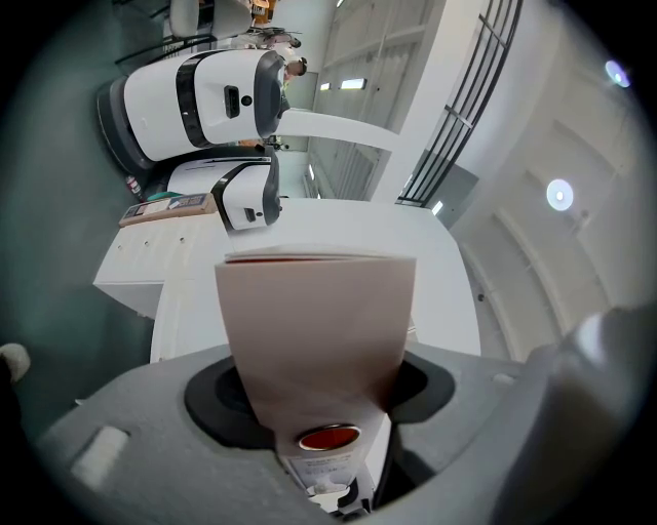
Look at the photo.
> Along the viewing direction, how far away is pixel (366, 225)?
Around 6.3 ft
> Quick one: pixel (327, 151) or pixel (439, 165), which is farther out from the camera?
Pixel (327, 151)
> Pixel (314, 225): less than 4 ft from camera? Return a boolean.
False
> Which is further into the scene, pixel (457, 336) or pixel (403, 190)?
Pixel (403, 190)
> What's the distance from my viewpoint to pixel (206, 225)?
Around 2.2 ft
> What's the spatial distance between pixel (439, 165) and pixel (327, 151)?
Around 9.1 ft
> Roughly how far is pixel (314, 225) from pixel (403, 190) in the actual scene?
Around 6.4 ft
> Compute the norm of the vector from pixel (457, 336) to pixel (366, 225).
Around 5.4 ft
